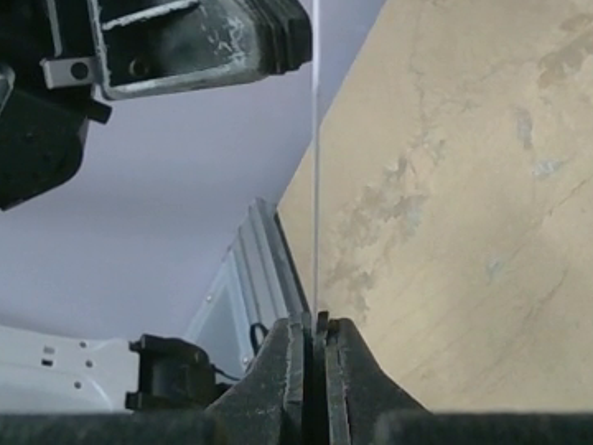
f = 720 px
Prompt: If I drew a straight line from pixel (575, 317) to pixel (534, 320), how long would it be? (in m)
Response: roughly 0.030 meters

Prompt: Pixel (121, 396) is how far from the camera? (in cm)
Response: Looks like 53.1 centimeters.

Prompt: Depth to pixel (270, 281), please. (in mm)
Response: Looks like 753 millimeters.

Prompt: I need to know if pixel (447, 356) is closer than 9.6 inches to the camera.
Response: no

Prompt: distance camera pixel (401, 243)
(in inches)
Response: 21.9 inches.

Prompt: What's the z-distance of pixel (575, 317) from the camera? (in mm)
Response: I'd say 381 millimeters.

